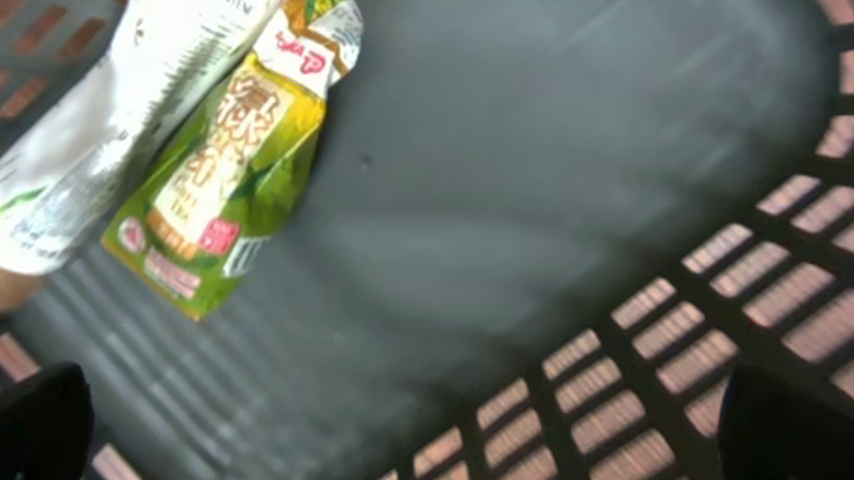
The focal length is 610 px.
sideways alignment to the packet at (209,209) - Left by 6.9 cm
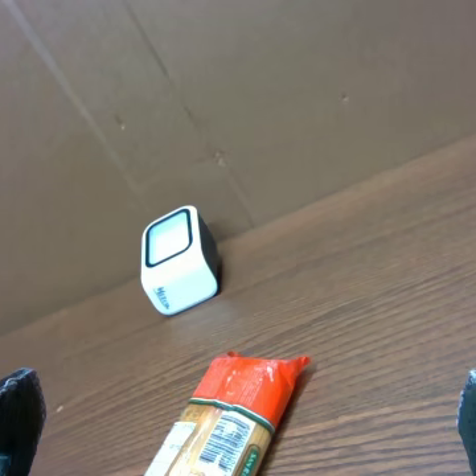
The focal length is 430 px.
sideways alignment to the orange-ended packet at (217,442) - Left by 2.3 cm
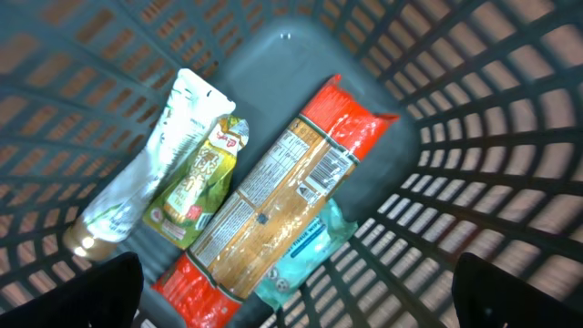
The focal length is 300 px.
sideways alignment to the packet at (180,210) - Left by 10.6 cm
